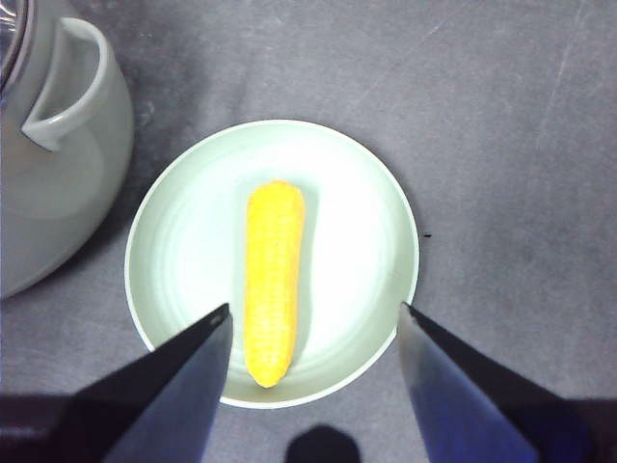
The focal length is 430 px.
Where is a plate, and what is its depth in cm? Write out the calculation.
Position in the image: (183, 182)
Edge pixels: (158, 177), (390, 343)
Size in the image = √((390 − 158)² + (343 − 177)²) = 285 px
Physical size ≈ 19.6 cm
Distance from the camera = focal length × physical size ÷ size in the image = 430 × 19.6 ÷ 285 = 29.6 cm
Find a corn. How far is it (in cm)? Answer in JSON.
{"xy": [272, 281], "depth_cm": 27.3}
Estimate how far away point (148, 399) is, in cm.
7.8
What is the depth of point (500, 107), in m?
0.342
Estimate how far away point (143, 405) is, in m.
0.076
